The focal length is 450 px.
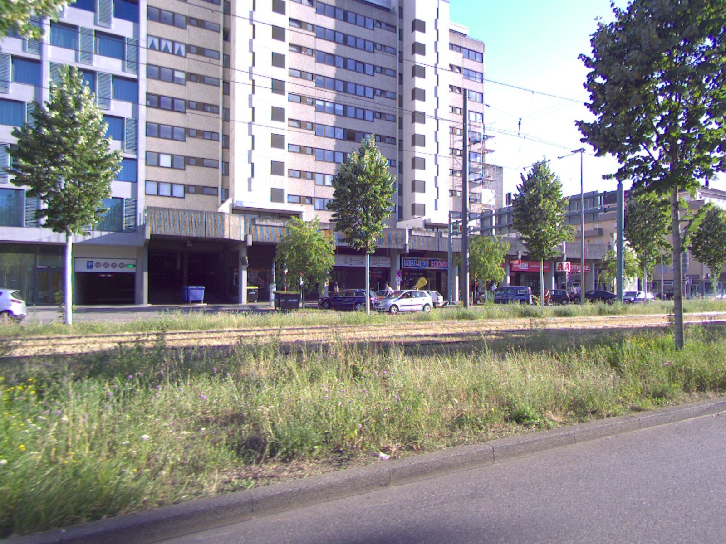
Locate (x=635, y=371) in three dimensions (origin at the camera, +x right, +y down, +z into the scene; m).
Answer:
(3.59, 1.26, 5.93)

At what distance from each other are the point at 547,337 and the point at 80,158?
13.4m

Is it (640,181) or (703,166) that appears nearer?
(703,166)

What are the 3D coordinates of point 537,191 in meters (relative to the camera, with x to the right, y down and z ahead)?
(8.13, -3.57, 20.93)

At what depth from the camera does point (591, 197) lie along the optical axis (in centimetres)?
2770

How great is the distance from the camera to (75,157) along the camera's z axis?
12.3 metres

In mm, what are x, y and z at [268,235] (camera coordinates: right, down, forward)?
(-7518, -2764, 35510)

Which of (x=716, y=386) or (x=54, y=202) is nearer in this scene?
(x=716, y=386)

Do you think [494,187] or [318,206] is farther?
[494,187]

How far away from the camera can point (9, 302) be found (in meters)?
18.3

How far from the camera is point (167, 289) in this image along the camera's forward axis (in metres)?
42.2

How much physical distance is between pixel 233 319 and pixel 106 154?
19.5 feet

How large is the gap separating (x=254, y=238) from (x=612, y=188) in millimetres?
28164

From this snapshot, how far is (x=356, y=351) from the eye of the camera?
7.56 metres

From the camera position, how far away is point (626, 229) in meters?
27.7

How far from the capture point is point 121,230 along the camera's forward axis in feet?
104

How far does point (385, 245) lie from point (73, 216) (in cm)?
3336

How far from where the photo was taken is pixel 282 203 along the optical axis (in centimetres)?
4263

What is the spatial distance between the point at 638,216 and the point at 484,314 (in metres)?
15.0

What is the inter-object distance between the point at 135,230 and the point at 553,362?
3162 centimetres

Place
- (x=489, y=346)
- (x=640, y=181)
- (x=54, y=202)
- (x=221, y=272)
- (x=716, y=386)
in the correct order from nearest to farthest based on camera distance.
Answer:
(x=716, y=386), (x=640, y=181), (x=489, y=346), (x=54, y=202), (x=221, y=272)

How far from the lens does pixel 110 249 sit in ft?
109

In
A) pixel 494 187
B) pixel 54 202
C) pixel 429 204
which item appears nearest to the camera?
pixel 54 202
